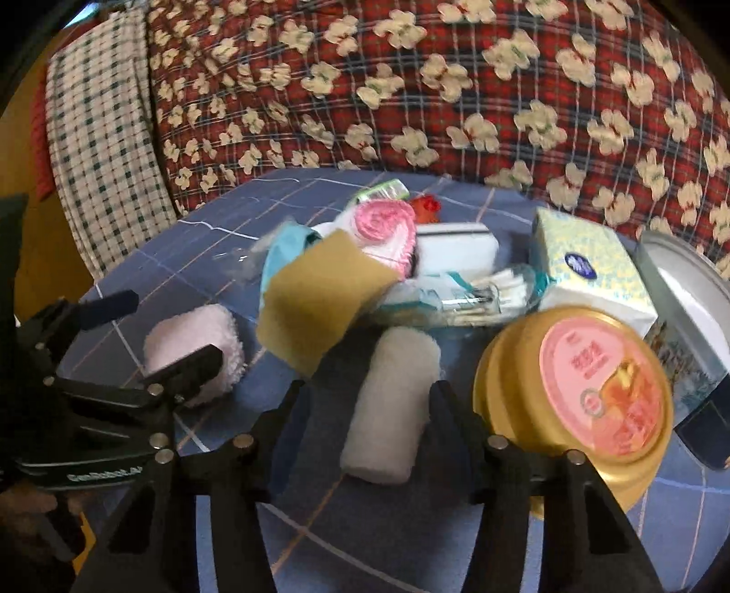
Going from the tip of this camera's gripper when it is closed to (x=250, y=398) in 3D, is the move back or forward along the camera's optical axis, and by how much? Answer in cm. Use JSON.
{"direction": "forward", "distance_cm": 2.5}

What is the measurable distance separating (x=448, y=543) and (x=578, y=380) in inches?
3.59

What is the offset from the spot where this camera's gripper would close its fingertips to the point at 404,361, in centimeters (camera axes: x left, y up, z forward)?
(-1.7, 1.3, 0.7)

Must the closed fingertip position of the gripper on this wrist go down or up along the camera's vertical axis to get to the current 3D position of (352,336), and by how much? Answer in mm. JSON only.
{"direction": "up", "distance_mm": 22}

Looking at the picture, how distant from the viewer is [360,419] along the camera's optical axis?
4.68 inches

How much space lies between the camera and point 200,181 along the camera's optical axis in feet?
2.188

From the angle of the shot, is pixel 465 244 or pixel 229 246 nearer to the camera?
pixel 465 244

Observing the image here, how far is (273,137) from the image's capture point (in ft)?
1.659

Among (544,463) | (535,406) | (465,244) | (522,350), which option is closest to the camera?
(544,463)

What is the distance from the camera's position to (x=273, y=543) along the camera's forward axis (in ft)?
0.307

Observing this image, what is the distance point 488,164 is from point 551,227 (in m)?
0.231

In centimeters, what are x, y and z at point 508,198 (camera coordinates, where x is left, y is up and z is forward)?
(-20.5, 16.9, 34.7)

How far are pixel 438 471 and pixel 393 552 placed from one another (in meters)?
0.047

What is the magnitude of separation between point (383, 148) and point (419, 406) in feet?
1.412

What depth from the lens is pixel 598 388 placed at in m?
0.085

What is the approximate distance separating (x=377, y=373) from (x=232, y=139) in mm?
715

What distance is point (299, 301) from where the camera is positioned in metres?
0.118

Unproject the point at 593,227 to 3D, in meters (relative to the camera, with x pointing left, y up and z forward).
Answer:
(-0.204, 0.079, 0.184)

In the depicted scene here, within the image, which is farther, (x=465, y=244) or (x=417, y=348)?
(x=465, y=244)

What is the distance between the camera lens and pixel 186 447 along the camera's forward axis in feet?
0.419

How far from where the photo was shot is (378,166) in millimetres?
448

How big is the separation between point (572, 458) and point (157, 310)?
316 mm

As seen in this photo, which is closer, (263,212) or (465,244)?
(465,244)

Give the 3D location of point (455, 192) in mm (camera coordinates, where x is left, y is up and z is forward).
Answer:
(-126, 175, 363)

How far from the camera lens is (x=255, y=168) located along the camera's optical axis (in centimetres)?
58.9

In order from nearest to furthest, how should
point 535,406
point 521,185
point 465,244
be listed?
point 535,406 < point 465,244 < point 521,185

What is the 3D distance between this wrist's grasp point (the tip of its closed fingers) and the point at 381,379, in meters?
0.008
